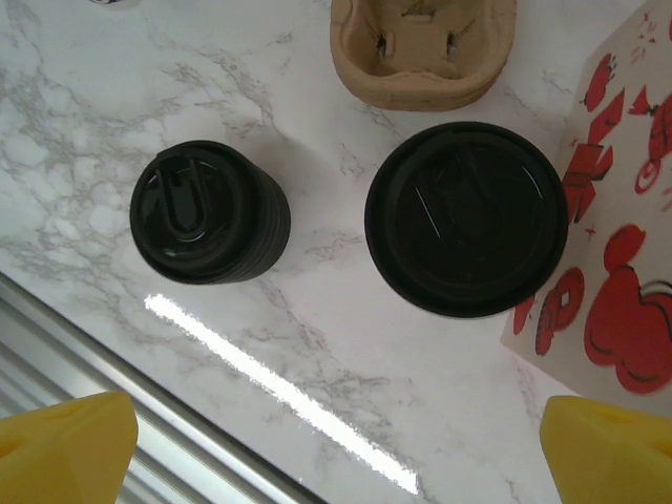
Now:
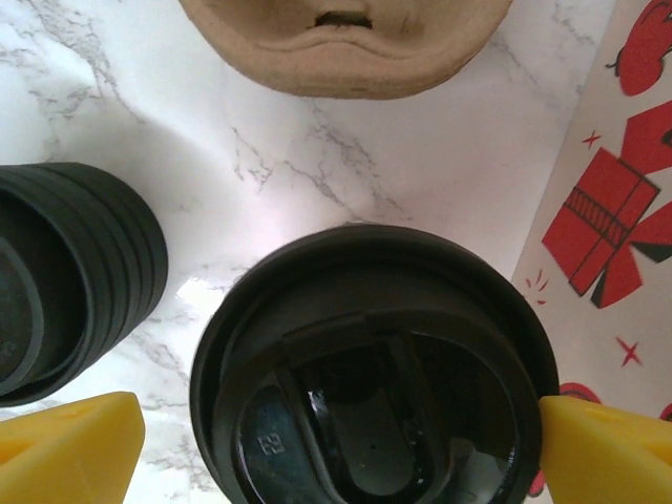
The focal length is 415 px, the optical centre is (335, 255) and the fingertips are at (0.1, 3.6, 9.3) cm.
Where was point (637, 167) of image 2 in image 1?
[595, 142]
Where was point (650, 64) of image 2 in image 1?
[600, 91]
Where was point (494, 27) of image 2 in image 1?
[500, 67]
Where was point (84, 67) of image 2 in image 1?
[256, 109]
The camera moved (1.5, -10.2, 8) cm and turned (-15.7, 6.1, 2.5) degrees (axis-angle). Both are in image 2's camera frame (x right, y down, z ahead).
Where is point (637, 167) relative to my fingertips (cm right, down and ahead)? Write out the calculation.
Match in image 1: (595, 142)
Lens distortion: small
Corrected for the turn = (595, 142) rotated by (15.7, -6.1, -2.5) degrees = (556, 7)
Shift in y = 7 - 167 = -160 px
Pixels from centre = 7 - 255 = -248 px
Depth = (focal length * move down - pixels from centre * move ahead) / shift = (415 * (-10.2) - (-248) * 8) / (-160) = (-4233 - (-1984)) / (-160) = -2249 / (-160) = 14.1 cm
Right of the camera = (x - centre x) * depth / focal length = (637 - 335) * 14.1 / 415 = 10.3 cm
Down from the camera = (y - centre y) * depth / focal length = (167 - 255) * 14.1 / 415 = -3.0 cm
Offset = (right, down, depth) - fingertips = (10.3, -3.0, 14.1) - (0.1, 3.6, 9.3) = (10.2, -6.6, 4.8) cm
Would closing now pinch that exact spot? no
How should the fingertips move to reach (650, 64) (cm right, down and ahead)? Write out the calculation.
Match in image 1: (600, 91)
Lens distortion: small
Corrected for the turn = (600, 91) rotated by (15.7, -6.1, -2.5) degrees = (568, -56)
Shift in y = -56 - 64 = -120 px
Pixels from centre = -56 - 255 = -311 px
Depth = (focal length * move down - pixels from centre * move ahead) / shift = (415 * (-10.2) - (-311) * 8) / (-120) = (-4233 - (-2488)) / (-120) = -1745 / (-120) = 14.5 cm
Right of the camera: about 11.1 cm
Down from the camera: about -6.8 cm
Offset = (right, down, depth) - fingertips = (11.1, -6.8, 14.5) - (0.1, 3.6, 9.3) = (11.0, -10.4, 5.2) cm
Would closing now pinch that exact spot? no
